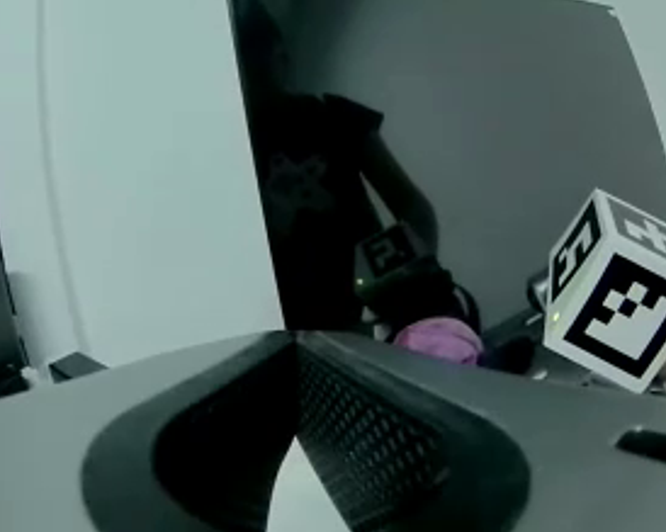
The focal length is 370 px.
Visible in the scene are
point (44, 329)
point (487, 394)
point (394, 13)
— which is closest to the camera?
point (487, 394)

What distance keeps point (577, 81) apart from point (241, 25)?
0.418 m

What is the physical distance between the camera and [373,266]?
0.288m

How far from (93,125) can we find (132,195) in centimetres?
14.1

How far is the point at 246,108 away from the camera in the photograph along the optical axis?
248 millimetres

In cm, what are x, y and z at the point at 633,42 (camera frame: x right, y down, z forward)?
(81.2, -51.4, 69.9)

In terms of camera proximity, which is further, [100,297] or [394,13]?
[100,297]

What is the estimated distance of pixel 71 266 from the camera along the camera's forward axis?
54.9 cm

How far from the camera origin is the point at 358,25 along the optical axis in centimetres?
27.4

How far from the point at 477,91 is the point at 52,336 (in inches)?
28.92

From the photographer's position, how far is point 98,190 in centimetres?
54.1

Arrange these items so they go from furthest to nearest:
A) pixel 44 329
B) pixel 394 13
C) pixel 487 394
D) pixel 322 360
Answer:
pixel 44 329, pixel 394 13, pixel 322 360, pixel 487 394

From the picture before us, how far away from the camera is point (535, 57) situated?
0.356 meters

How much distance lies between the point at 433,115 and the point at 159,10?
552 mm

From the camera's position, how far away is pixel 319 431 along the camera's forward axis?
11.4 centimetres

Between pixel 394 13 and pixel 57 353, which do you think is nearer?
pixel 394 13

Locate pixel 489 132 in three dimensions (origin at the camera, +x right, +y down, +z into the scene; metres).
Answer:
(0.156, -0.123, 0.328)

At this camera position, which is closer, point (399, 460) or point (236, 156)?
point (399, 460)

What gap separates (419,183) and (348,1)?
7.01 inches

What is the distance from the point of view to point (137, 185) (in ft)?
1.857

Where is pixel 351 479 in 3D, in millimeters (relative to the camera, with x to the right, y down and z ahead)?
(6, 60, 102)

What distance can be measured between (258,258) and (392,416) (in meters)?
0.616

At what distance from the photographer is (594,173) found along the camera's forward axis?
390mm
